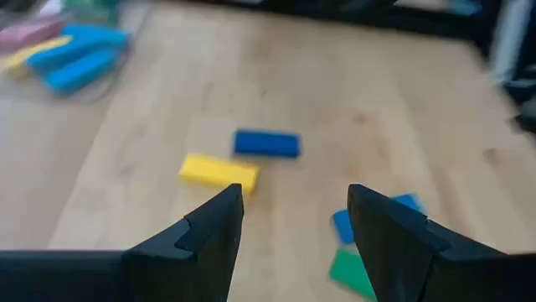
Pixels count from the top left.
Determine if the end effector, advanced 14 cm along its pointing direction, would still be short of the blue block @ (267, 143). yes
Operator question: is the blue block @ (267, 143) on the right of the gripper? no
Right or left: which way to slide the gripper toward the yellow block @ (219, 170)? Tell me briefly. Hmm, left.
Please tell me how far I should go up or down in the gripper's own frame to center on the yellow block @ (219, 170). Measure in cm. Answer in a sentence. It's 5.1 cm down in the gripper's frame.
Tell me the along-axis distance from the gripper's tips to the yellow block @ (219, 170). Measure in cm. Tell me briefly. Still 14.7 cm.
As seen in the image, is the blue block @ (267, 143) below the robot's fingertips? No.
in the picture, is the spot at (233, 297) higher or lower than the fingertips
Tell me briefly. In the picture, the spot at (233, 297) appears lower than the fingertips.
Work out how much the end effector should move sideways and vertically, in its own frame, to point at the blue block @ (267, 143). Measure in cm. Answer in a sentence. Move the gripper 1.3 cm left and 3.4 cm down.
